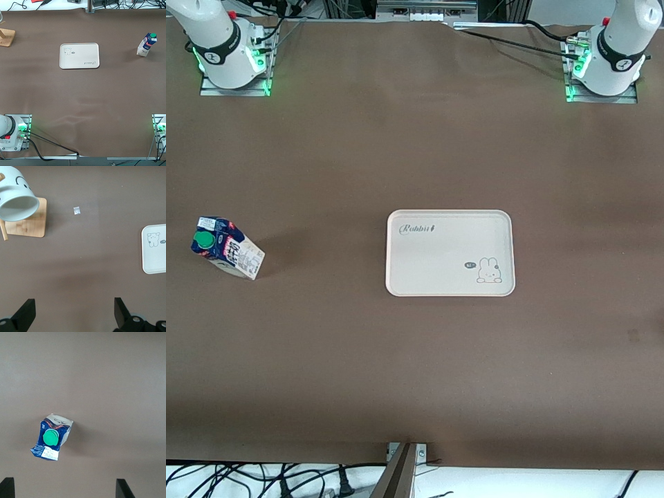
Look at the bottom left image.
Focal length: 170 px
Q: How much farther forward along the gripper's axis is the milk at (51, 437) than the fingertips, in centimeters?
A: around 19.9 cm
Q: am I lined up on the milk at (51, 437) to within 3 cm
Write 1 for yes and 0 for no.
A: 0
